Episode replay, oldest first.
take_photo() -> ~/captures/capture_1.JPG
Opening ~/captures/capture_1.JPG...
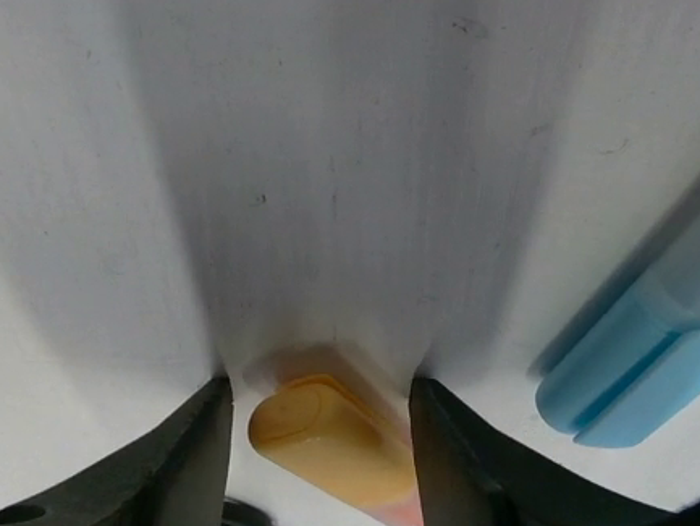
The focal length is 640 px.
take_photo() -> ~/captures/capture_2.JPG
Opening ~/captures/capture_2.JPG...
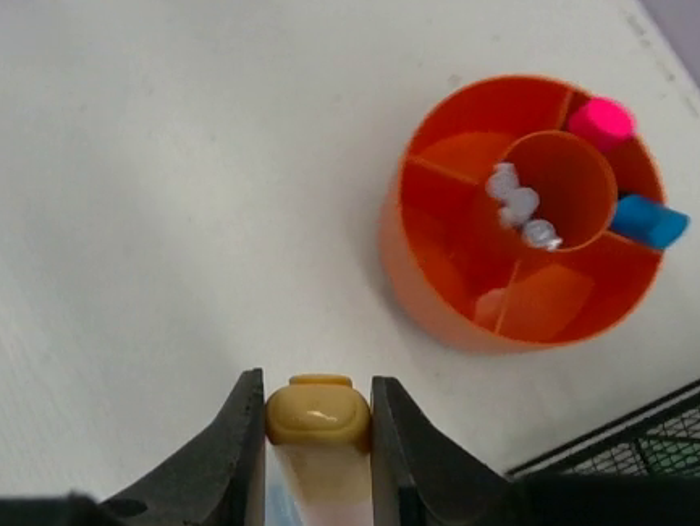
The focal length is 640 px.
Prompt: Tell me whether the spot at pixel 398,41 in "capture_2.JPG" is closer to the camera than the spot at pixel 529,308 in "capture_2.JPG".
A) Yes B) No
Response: B)

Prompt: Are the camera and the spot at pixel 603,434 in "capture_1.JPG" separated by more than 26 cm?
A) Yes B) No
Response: B)

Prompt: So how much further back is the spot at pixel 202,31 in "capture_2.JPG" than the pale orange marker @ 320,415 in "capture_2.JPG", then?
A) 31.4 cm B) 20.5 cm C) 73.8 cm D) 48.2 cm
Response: A)

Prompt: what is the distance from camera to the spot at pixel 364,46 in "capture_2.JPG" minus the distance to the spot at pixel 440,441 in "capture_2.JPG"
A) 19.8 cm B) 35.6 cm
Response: B)

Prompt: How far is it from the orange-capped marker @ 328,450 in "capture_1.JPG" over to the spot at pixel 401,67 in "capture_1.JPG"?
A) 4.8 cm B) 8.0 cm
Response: B)

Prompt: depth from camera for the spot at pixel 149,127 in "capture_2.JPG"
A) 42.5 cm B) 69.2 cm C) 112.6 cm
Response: A)

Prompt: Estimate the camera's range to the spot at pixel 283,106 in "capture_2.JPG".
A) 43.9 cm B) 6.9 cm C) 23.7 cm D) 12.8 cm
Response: A)

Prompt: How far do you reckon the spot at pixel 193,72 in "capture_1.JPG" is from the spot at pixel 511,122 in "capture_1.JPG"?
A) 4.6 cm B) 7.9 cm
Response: A)

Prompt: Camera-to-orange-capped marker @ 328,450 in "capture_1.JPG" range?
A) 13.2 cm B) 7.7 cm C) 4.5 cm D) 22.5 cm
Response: A)

